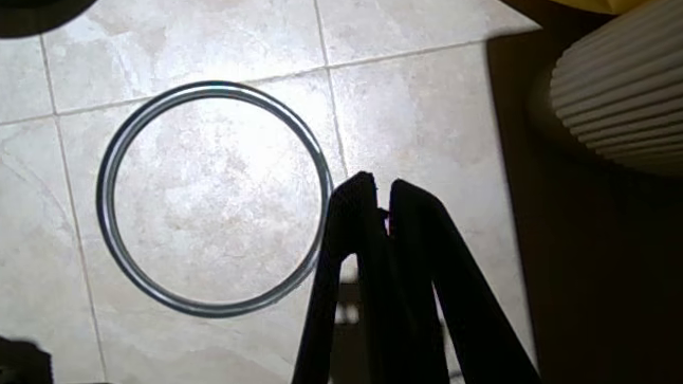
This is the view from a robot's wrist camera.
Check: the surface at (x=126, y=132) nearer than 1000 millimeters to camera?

yes

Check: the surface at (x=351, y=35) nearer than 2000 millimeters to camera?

yes

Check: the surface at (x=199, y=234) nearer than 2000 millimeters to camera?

yes

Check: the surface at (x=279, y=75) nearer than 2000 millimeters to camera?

yes

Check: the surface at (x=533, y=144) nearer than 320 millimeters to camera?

no

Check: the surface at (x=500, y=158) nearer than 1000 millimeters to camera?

yes

